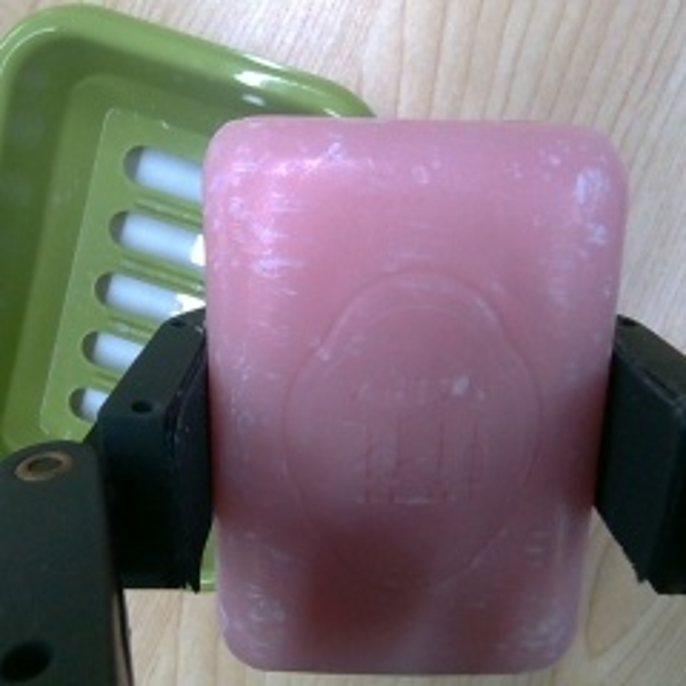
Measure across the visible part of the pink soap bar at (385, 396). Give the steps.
True size ≈ 4.9 cm
Edge pixels: (213, 392), (601, 402)
Size in the image = √((601 - 213)² + (402 - 392)²) = 388 px
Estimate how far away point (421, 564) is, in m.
0.081
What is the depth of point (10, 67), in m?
0.130
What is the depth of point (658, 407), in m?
0.072
